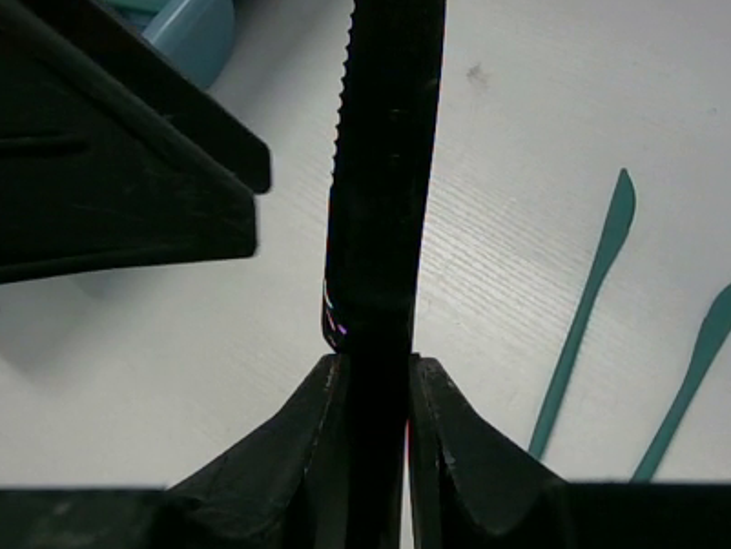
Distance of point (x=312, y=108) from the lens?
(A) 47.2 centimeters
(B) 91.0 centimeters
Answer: A
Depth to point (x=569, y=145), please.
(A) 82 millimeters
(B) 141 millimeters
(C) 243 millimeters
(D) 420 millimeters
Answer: D
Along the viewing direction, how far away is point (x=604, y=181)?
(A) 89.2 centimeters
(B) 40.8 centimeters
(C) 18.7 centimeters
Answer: B
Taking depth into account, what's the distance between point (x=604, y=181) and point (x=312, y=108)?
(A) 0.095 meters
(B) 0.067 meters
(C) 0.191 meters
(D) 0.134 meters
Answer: C
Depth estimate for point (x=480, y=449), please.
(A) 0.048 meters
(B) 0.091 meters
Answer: B
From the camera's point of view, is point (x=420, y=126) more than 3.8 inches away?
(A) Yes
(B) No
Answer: A
